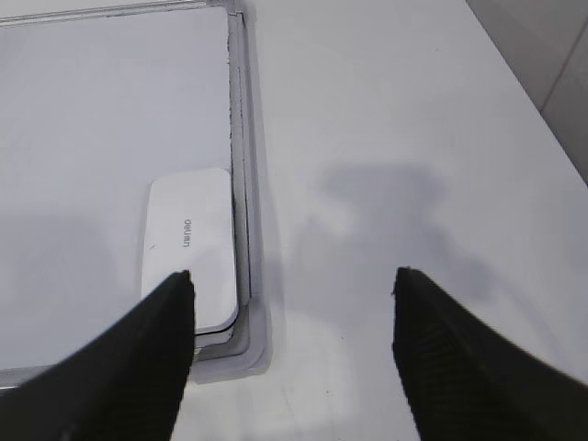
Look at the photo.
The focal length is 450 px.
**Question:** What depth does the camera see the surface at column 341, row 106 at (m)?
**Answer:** 0.439

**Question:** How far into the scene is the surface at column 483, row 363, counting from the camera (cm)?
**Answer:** 7.6

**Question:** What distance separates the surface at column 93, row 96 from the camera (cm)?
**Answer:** 45.5

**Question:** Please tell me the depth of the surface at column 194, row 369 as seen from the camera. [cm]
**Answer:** 28.0

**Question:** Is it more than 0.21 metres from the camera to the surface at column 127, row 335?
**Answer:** No

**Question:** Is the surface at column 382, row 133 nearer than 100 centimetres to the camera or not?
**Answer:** Yes

